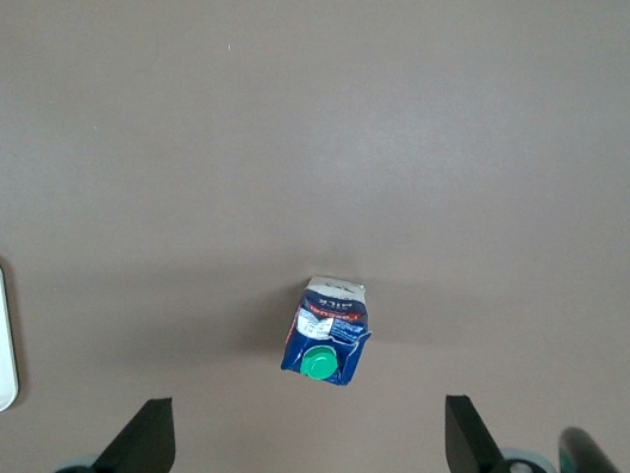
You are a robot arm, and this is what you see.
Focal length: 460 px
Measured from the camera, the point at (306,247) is 61.8 centimetres away.
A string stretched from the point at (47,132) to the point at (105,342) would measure 28.8 centimetres.
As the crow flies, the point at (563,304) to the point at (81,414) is 68.5 centimetres.
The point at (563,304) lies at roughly 61.3 centimetres from the camera.
